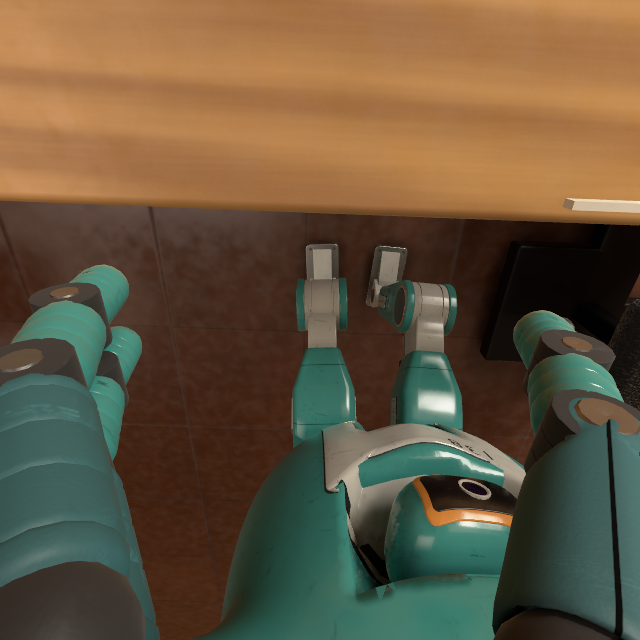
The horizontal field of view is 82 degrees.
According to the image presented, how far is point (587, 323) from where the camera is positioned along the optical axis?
1.051m

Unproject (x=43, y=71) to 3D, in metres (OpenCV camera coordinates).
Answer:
(-0.198, -0.178, 0.261)

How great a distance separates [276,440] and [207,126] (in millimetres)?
1362

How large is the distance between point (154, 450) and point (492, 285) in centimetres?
143.7

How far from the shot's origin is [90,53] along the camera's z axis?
25.6 centimetres

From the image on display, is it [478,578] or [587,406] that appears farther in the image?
[478,578]

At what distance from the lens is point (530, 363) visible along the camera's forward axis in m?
0.112

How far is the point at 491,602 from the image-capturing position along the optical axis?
21.4 cm

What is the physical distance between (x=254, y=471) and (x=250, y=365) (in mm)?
554

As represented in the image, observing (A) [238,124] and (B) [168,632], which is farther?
(B) [168,632]

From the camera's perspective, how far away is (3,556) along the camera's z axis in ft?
0.124

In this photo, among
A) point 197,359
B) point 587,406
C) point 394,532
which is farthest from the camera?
point 197,359

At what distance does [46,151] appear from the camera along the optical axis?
28.5 centimetres

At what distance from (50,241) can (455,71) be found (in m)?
1.236

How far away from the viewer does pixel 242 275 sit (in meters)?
1.143

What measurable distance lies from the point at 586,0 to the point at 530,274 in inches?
36.22

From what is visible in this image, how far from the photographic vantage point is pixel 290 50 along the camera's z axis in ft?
0.833

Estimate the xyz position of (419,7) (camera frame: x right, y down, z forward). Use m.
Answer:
(0.066, -0.208, 0.242)

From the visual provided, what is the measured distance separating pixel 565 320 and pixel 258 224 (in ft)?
3.351

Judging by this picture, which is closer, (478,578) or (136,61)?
(478,578)

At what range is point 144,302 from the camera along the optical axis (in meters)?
1.190

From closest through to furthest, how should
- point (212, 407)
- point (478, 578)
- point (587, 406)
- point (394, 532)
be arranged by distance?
1. point (587, 406)
2. point (478, 578)
3. point (394, 532)
4. point (212, 407)

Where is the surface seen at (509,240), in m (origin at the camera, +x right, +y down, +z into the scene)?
(0.564, -0.237, 1.084)
